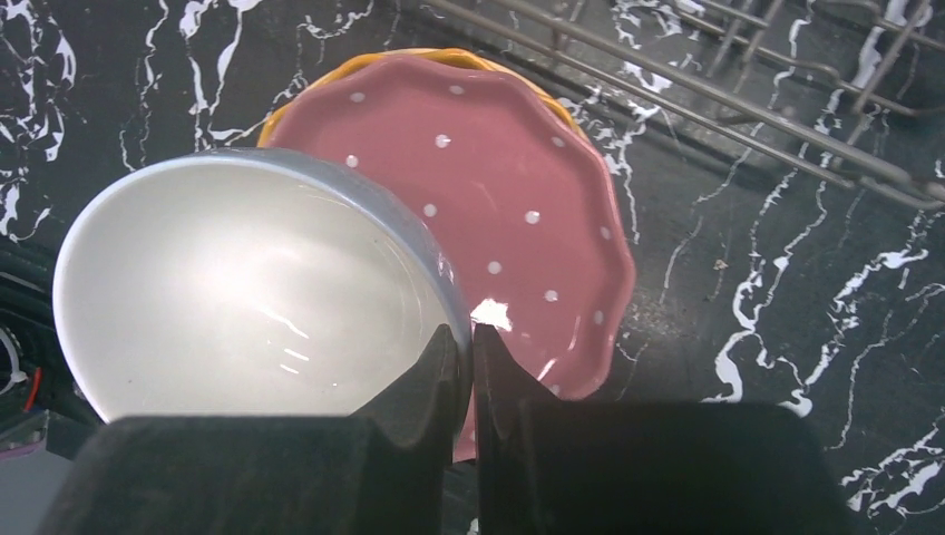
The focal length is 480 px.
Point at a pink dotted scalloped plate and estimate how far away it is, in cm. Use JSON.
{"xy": [444, 130], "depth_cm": 22.7}
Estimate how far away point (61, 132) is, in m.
0.30
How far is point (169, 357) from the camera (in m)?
0.16
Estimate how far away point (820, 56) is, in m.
0.24
